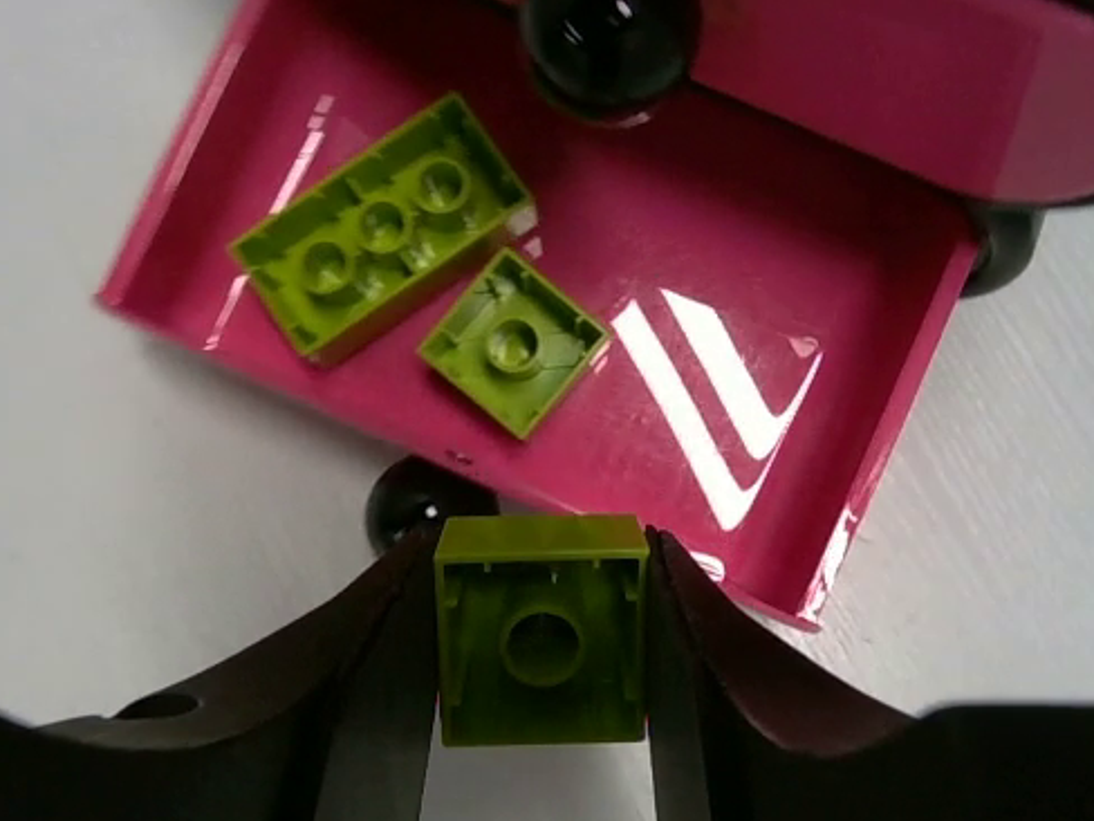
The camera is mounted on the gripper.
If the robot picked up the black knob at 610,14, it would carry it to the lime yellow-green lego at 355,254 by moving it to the left in the frame.
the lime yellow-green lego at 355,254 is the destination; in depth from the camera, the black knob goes farther
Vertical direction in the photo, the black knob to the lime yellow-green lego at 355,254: down.
